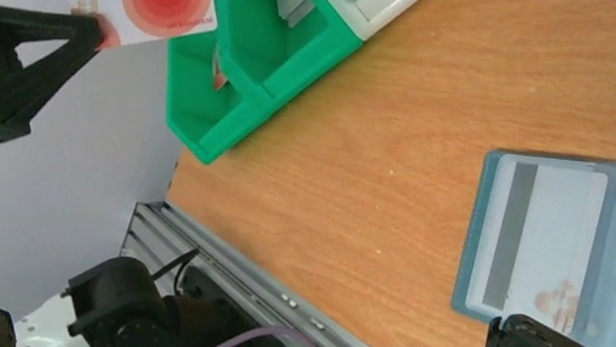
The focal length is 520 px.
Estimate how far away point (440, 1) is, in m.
0.395
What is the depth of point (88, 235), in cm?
75.3
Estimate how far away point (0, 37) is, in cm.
29.5
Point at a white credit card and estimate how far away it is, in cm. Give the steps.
Location: (543, 210)
Edge pixels: (483, 226), (590, 253)
Apparent span = √((590 − 483)² + (253 − 226)²) = 110 px
Actual span ≈ 5.7 cm
Depth = focal length × actual span / apparent span = 520 × 5.7 / 110 = 26.9 cm
